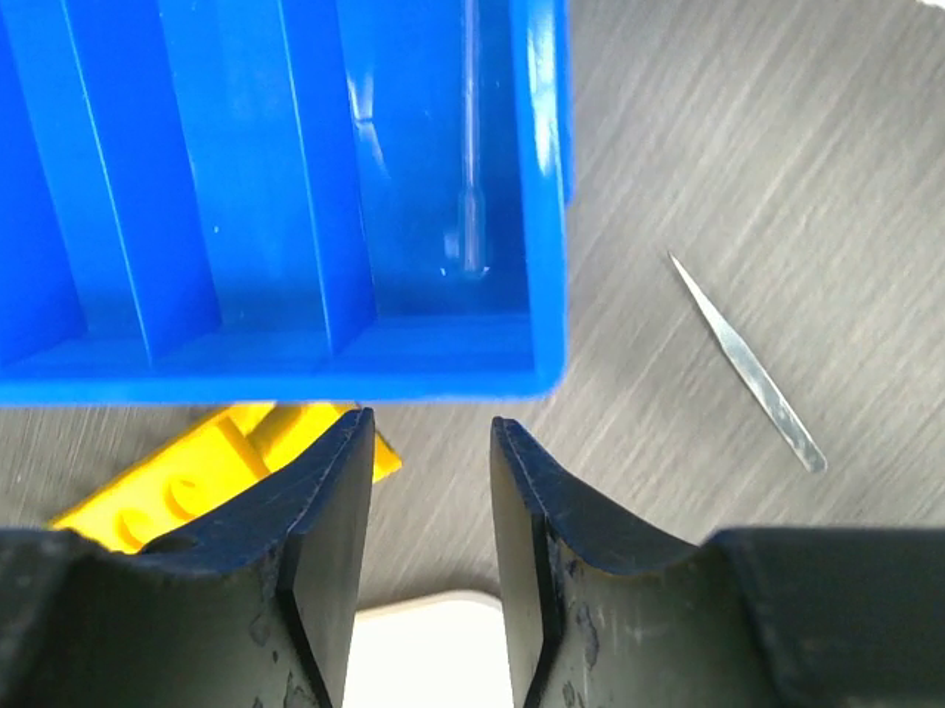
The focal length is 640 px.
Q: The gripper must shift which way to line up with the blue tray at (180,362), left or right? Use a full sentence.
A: To reach the blue tray at (180,362), the hand has to go left.
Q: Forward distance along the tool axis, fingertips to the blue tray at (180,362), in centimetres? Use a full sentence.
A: Along the tool axis, the blue tray at (180,362) sits beyond the tool tip by 8.5 cm.
